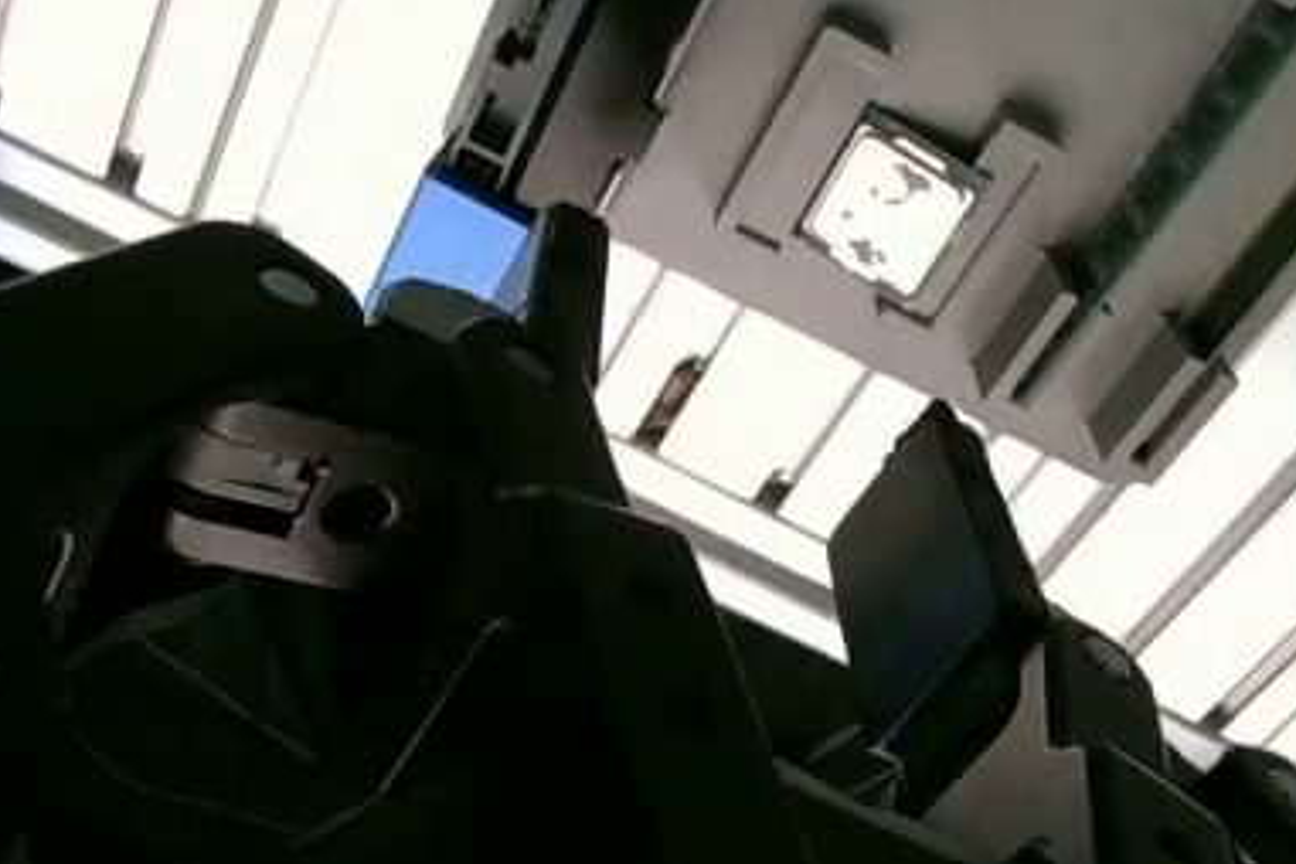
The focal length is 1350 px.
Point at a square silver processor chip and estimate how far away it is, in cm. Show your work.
Pixel: (896, 198)
Endpoints: (853, 274), (925, 146)
Apparent size = √((925 − 853)² + (274 − 146)²) = 147 px
Physical size ≈ 3.5 cm
Depth = focal length × physical size / apparent size = 1350 × 3.5 / 147 = 32.1 cm
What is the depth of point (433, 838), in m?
0.08
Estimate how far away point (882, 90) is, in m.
0.32
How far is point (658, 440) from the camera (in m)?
0.39
